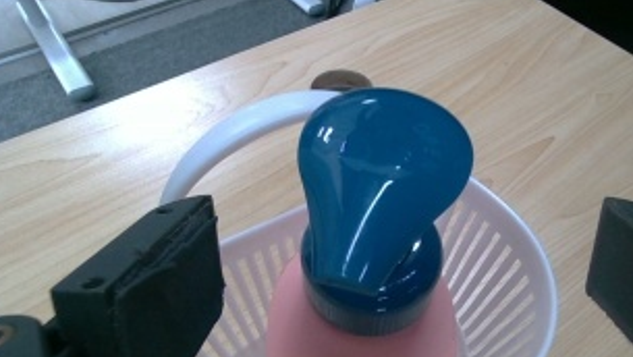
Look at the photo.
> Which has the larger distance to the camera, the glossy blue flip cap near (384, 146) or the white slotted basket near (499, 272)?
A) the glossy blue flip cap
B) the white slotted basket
B
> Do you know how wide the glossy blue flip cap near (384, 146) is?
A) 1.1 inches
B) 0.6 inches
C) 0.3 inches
A
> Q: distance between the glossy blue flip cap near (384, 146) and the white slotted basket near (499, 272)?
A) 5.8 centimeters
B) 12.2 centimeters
B
